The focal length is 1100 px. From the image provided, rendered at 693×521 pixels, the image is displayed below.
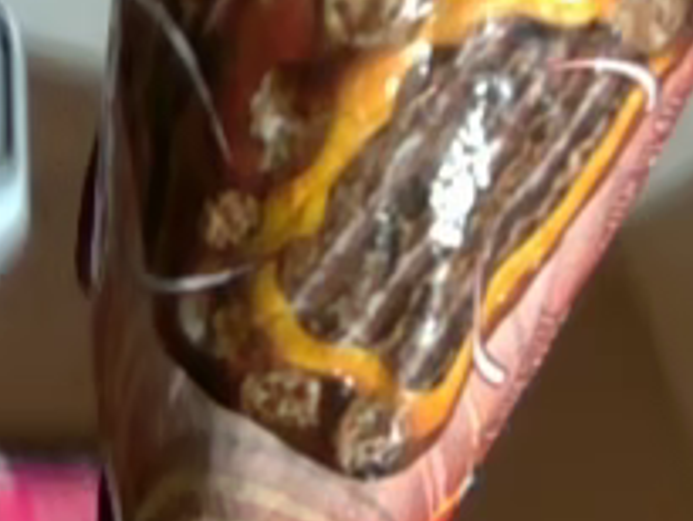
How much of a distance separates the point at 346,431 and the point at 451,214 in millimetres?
16

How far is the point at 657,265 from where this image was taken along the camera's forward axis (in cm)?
109.4

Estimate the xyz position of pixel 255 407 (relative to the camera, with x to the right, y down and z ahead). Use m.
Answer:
(-0.006, 0.010, 0.073)

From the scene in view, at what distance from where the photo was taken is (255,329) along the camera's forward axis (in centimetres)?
7.3

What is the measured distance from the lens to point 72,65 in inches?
25.27

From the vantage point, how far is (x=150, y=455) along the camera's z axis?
0.076 m

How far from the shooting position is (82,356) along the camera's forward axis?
0.555 metres

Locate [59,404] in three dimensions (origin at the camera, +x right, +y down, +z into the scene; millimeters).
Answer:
(-142, 71, 530)

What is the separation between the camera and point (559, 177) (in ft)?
0.248

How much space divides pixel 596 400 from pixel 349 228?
2.951ft

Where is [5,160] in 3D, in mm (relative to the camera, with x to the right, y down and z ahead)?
(-155, -45, 483)

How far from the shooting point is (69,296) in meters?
0.564

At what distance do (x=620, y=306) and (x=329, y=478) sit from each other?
3.325ft

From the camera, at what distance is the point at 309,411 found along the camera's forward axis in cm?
7.4

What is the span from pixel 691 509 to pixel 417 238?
3.186 feet

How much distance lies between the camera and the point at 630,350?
40.65 inches

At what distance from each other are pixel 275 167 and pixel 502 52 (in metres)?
0.016

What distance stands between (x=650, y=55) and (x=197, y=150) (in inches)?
1.23
